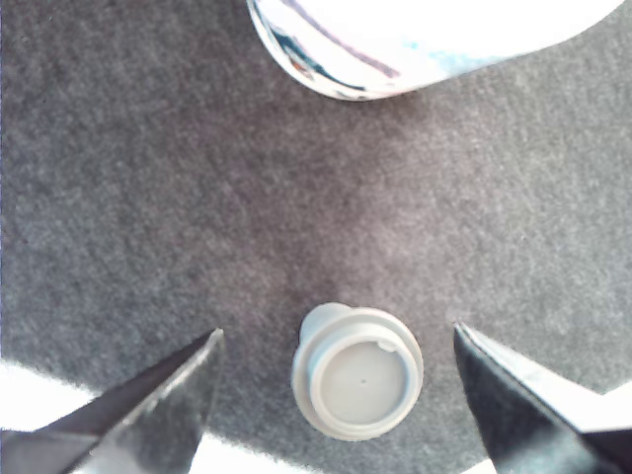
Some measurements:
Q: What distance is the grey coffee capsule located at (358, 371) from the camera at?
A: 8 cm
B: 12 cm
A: B
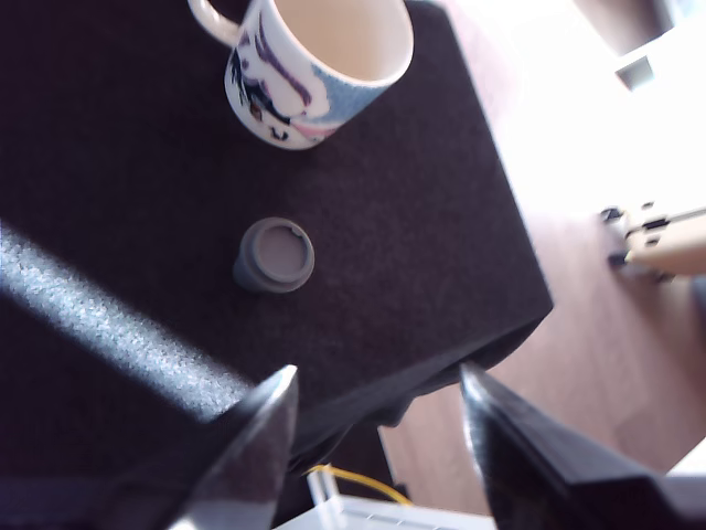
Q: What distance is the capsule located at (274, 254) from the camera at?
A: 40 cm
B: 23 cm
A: B
